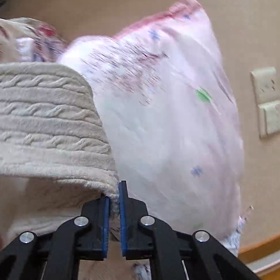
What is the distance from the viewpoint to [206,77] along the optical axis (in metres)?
0.26

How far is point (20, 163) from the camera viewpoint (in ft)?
0.23

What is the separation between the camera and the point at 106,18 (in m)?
0.33

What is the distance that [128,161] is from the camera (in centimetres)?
24.3

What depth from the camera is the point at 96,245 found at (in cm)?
6.3

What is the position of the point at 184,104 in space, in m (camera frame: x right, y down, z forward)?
(0.068, -0.053, 0.258)

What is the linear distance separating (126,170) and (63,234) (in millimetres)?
184

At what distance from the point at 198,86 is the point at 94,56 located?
0.16 metres

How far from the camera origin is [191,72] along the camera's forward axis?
0.26 m

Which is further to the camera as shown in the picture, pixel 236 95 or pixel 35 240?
pixel 236 95

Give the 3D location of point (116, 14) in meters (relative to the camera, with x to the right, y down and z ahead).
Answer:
(-0.041, -0.289, 0.330)

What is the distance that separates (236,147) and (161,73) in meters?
0.18

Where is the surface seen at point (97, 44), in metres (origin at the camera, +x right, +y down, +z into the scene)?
(-0.062, -0.150, 0.243)

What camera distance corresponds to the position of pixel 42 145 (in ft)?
0.27

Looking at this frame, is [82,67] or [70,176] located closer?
[70,176]

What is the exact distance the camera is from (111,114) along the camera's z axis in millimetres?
229

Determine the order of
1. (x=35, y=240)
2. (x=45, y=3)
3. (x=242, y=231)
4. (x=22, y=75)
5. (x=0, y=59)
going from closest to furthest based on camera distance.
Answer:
(x=35, y=240), (x=22, y=75), (x=0, y=59), (x=45, y=3), (x=242, y=231)

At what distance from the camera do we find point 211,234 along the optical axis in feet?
1.15

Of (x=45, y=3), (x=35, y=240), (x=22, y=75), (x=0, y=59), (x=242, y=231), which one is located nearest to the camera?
(x=35, y=240)

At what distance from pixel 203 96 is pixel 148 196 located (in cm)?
17.5

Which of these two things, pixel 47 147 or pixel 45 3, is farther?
pixel 45 3

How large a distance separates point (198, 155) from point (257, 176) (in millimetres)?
324

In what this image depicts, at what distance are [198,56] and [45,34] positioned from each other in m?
0.31
